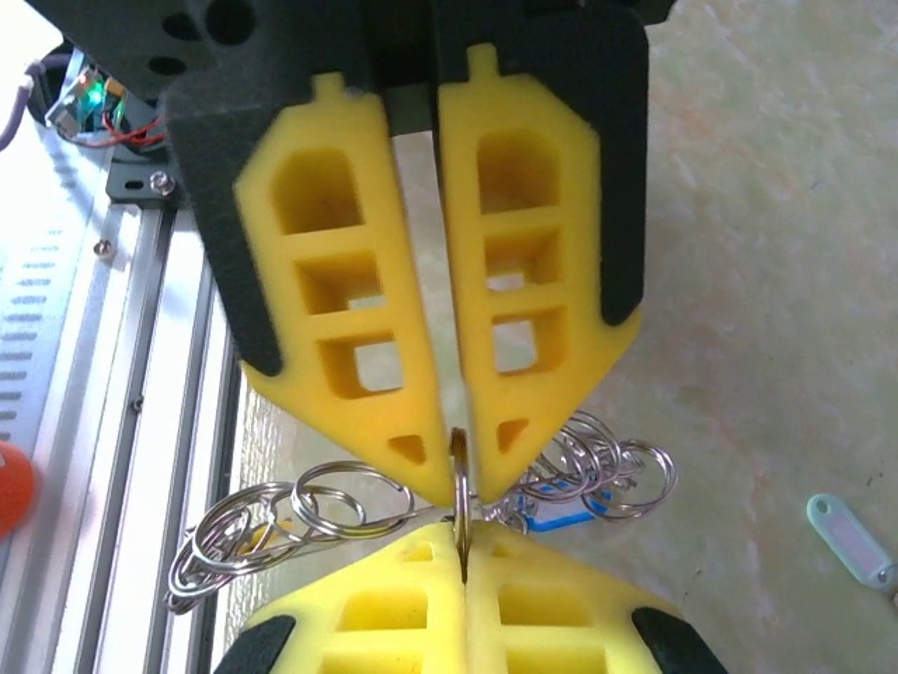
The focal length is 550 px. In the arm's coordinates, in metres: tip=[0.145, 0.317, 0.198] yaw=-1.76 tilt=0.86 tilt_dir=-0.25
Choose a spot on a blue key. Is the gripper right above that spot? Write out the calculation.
Blue key: pixel (561, 514)
Where the gripper would land: (435, 571)
Gap right in the picture ~ 0.062 m
Gap up in the picture ~ 0.025 m
Picture right, in the arm's axes = (cos(yaw), sin(yaw)) = (cos(-1.76), sin(-1.76)) = (-0.188, -0.982)
Picture up, in the arm's axes = (-sin(yaw), cos(yaw)) = (0.982, -0.188)
Move = gap right * picture right + gap up * picture up = 0.062 * (-0.188, -0.982) + 0.025 * (0.982, -0.188) = (0.013, -0.066) m
Goal = tip + move = (0.145, 0.317) + (0.013, -0.066) = (0.158, 0.251) m
Distance to move = sqrt(0.013**2 + (-0.066)**2) = 0.067 m
Lined up (within 0.02 m)? 0.067 >= 0.02, so no
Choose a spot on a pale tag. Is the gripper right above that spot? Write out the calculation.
Pale tag: pixel (852, 534)
Where the gripper would land: (435, 571)
Gap right in the picture ~ 0.212 m
Gap up in the picture ~ 0.013 m
Picture right, in the arm's axes = (cos(yaw), sin(yaw)) = (cos(-1.76), sin(-1.76)) = (-0.188, -0.982)
Picture up, in the arm's axes = (-sin(yaw), cos(yaw)) = (0.982, -0.188)
Move = gap right * picture right + gap up * picture up = 0.212 * (-0.188, -0.982) + 0.013 * (0.982, -0.188) = (-0.027, -0.211) m
Goal = tip + move = (0.145, 0.317) + (-0.027, -0.211) = (0.118, 0.106) m
Distance to move = sqrt((-0.027)**2 + (-0.211)**2) = 0.213 m
Lined up (within 0.02 m)? 0.213 >= 0.02, so no
